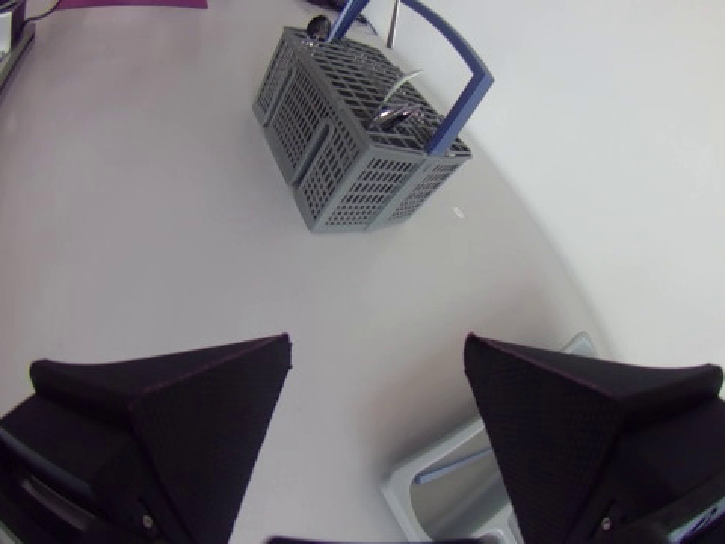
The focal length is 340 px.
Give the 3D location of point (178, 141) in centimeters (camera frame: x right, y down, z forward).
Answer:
(-19.5, -13.4, 30.5)

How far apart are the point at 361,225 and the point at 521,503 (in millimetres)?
316

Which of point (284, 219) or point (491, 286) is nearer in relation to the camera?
point (284, 219)

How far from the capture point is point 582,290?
611 millimetres

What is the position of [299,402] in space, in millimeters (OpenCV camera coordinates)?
(-47, 97, 240)

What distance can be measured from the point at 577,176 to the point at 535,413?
2.240ft

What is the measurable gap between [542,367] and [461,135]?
2.395 feet

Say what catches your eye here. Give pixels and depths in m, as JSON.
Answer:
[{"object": "basket", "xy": [358, 136], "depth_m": 0.252}]

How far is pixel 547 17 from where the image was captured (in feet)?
1.681

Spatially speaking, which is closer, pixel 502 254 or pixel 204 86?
pixel 204 86

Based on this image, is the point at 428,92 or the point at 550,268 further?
the point at 428,92

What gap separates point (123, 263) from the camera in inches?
8.65

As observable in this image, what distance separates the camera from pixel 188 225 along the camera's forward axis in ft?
0.875

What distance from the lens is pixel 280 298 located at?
0.279 m

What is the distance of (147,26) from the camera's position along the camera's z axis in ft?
1.240

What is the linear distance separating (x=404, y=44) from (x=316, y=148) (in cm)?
76.3

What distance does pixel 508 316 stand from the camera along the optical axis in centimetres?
42.6

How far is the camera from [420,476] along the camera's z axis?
0.241 m
